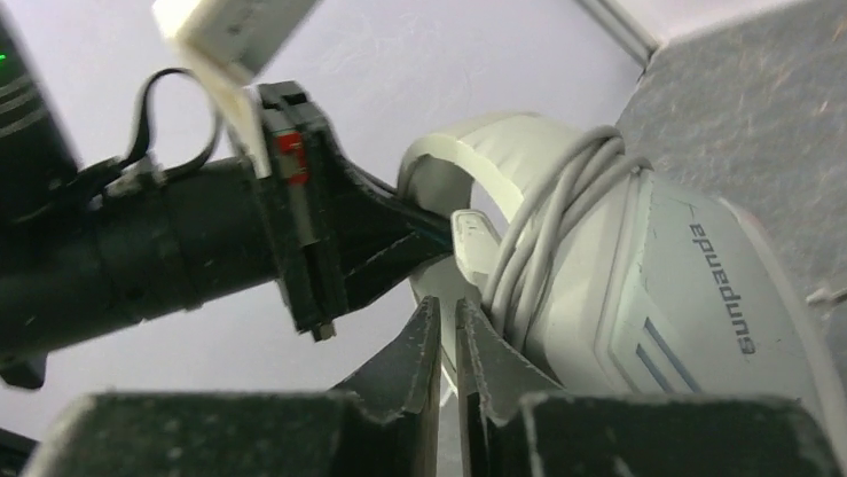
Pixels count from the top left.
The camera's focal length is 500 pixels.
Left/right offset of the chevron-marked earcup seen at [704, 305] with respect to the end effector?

6.8 cm right.

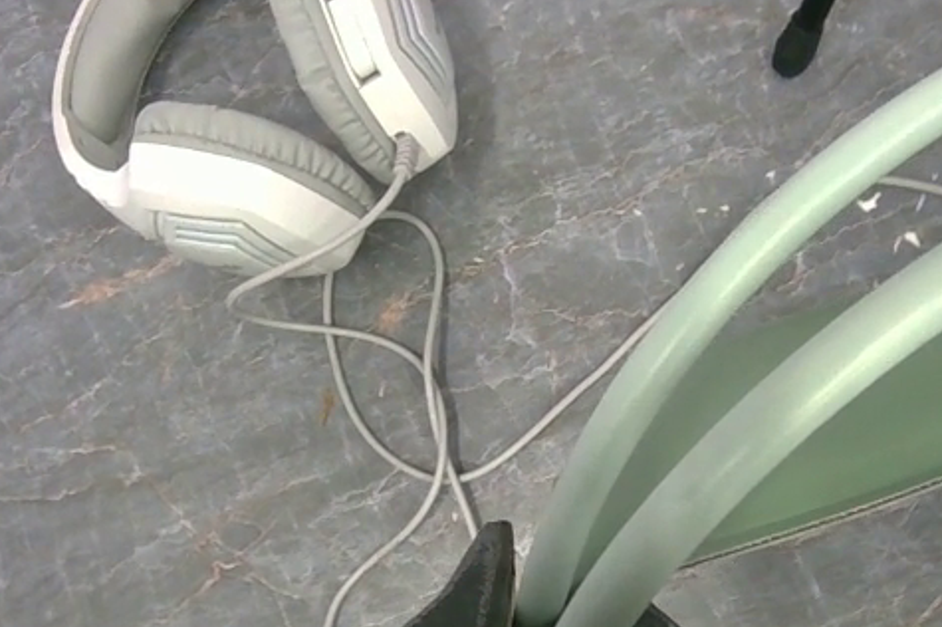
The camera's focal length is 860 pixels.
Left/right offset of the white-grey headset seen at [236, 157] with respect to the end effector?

12.2 cm left.

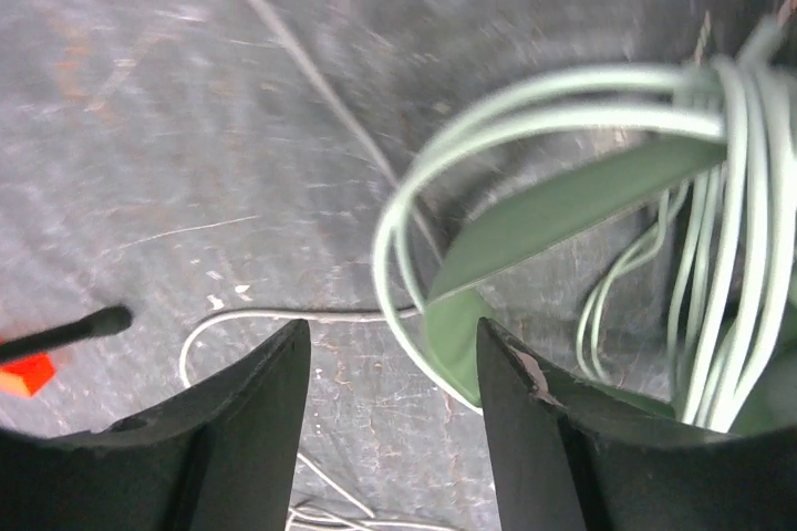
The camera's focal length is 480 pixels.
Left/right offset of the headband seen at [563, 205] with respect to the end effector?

5.5 cm right.

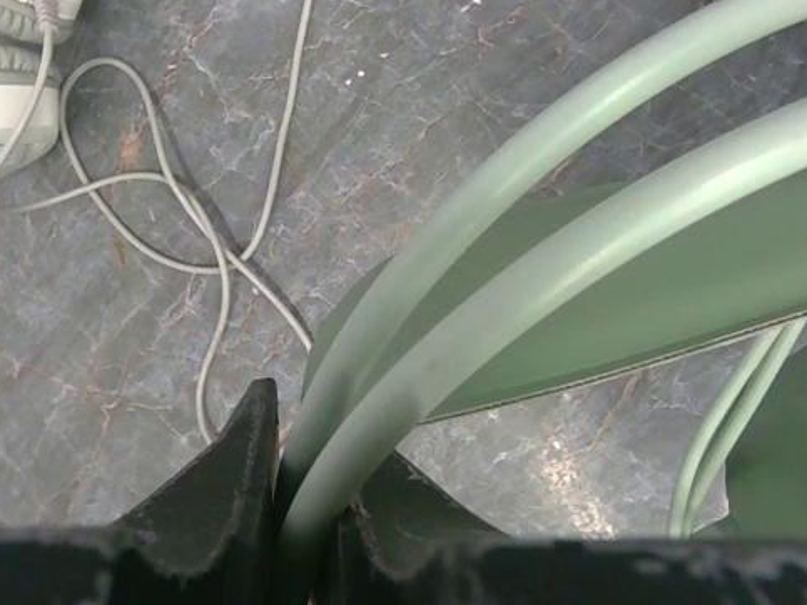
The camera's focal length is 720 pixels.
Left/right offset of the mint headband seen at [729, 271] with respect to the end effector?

5.6 cm right.

